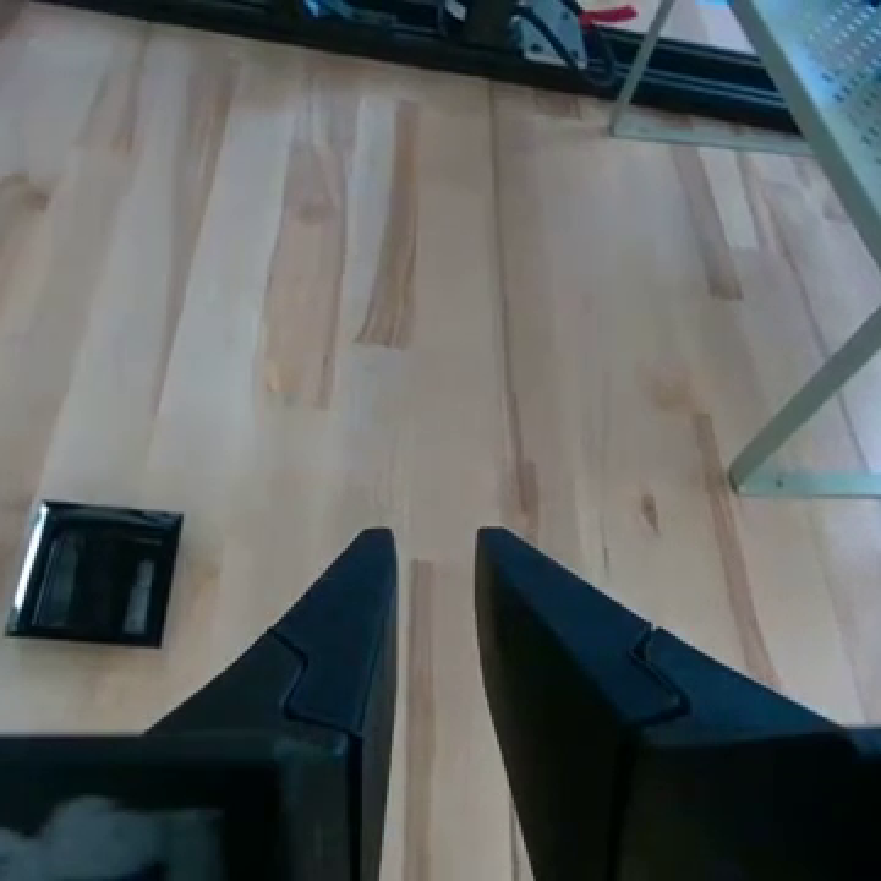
how wide is the small square black plate @ 96,573, more than 4 in? True or false?
False.
What's the depth to the small square black plate @ 96,573?
Approx. 13.4 in.
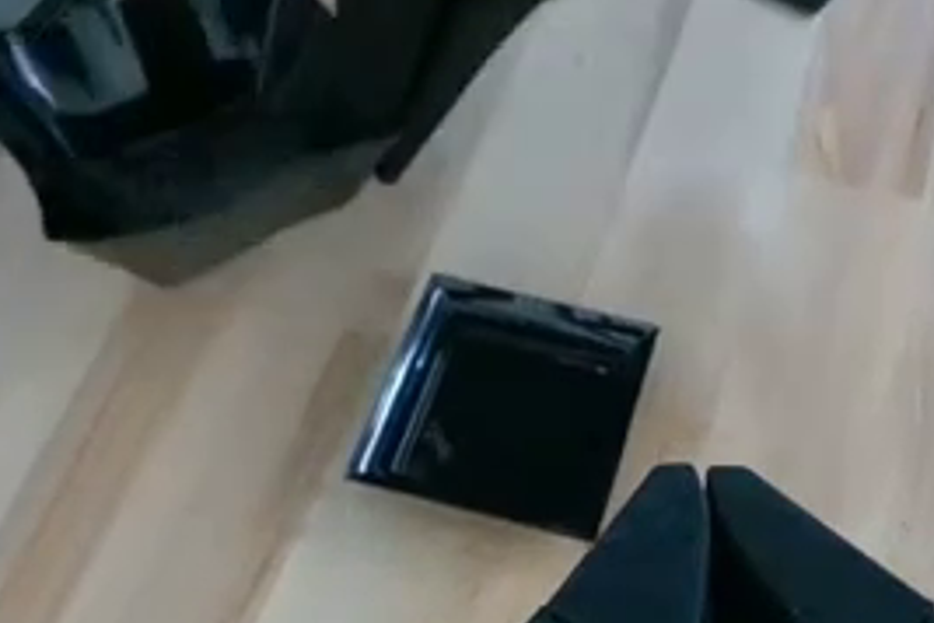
how wide is the glossy black mini plate @ 498,425, more than 1.1 in? True or false?
True.
What's the depth to the glossy black mini plate @ 498,425?
Approx. 11.2 in.
